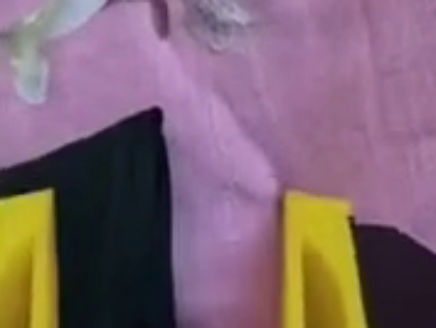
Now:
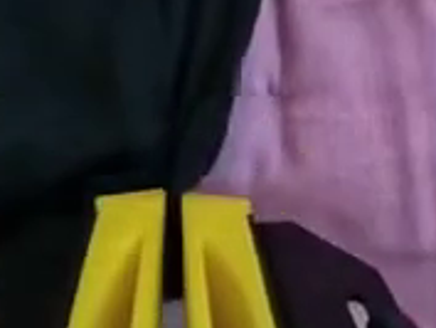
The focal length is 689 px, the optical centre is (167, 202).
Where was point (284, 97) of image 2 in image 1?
out of view
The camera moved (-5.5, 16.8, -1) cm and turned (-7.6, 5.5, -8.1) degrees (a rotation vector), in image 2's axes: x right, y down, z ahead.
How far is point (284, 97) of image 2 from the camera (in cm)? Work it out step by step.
Same point in image 1: out of view, so can't triangulate
Depth by eye ≈ 18.1 cm
